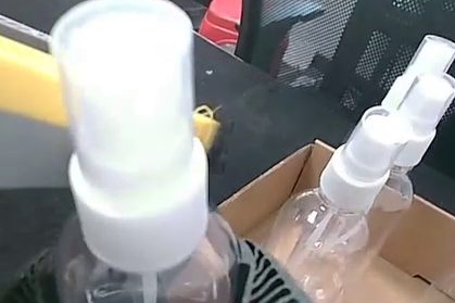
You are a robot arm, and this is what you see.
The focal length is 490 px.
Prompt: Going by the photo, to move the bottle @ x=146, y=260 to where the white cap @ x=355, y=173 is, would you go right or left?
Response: right

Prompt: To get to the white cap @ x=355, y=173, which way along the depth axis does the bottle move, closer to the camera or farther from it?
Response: farther

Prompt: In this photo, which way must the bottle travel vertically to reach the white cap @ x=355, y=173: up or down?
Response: up

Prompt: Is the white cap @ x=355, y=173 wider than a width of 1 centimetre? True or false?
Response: True

